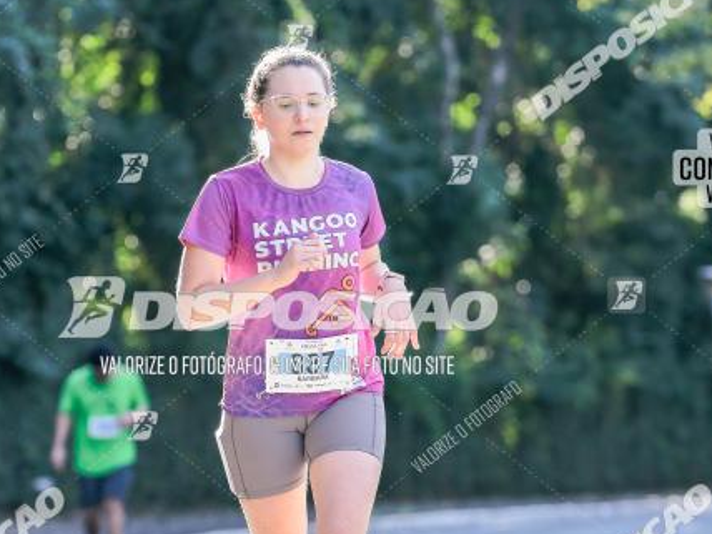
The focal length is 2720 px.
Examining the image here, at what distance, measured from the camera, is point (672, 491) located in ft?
154

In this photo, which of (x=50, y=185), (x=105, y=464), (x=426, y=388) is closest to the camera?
(x=105, y=464)

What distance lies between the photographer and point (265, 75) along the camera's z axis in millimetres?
7666

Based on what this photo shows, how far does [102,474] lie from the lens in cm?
2052

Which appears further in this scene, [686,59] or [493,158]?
[493,158]

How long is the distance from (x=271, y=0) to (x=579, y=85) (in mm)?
8039

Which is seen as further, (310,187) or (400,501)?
(400,501)

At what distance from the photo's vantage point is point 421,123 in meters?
40.3

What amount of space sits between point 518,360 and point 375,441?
35.4m

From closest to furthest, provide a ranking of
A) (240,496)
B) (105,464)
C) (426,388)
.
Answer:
(240,496)
(105,464)
(426,388)

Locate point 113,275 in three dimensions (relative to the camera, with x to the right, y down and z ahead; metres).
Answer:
(-3.30, 0.11, 37.01)

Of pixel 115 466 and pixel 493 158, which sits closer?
pixel 115 466

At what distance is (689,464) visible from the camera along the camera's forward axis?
47216 mm

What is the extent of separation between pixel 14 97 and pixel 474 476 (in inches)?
644

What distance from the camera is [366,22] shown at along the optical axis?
40.2 metres

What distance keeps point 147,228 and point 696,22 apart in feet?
32.8

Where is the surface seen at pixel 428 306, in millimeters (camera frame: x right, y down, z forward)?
(1023, 565, 38436)

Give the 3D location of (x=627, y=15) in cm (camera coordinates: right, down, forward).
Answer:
(332, -306, 3330)

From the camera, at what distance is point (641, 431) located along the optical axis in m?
46.8

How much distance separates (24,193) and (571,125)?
14325 millimetres

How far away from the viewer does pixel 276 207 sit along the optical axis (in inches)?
301

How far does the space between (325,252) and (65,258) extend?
2778 cm

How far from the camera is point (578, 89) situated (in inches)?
1675
